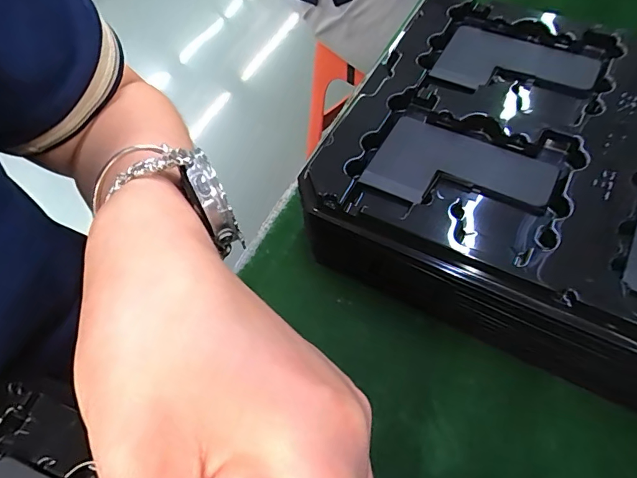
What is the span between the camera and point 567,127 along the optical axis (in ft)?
0.839

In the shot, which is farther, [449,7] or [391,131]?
[449,7]

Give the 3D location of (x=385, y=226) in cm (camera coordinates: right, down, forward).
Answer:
(3.5, -0.6, 23.0)

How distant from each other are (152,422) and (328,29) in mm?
828

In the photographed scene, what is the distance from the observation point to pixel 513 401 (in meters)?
0.242

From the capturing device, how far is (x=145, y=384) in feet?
0.351

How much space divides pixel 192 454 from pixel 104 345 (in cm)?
3.5

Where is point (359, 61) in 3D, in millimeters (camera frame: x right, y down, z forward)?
(74, -316, 794)

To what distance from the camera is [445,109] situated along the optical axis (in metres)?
0.265

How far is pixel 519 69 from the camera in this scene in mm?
291

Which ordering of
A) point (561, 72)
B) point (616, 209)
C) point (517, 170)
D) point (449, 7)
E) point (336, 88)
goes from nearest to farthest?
point (616, 209) < point (517, 170) < point (561, 72) < point (449, 7) < point (336, 88)

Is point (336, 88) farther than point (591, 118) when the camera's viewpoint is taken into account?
Yes

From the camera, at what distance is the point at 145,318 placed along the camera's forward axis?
4.52 inches

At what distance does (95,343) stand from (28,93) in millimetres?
160

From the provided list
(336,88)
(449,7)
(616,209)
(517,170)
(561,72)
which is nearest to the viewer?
(616,209)

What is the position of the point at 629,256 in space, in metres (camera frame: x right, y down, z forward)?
(0.148, 0.008, 0.213)

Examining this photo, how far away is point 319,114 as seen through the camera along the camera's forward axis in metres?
1.092

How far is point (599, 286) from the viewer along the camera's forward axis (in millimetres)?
203

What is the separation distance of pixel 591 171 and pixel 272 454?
22.3 centimetres

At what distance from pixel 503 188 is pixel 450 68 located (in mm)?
103

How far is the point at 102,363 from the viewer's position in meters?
0.111

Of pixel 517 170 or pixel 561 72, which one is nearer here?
pixel 517 170

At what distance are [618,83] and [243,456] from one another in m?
0.292
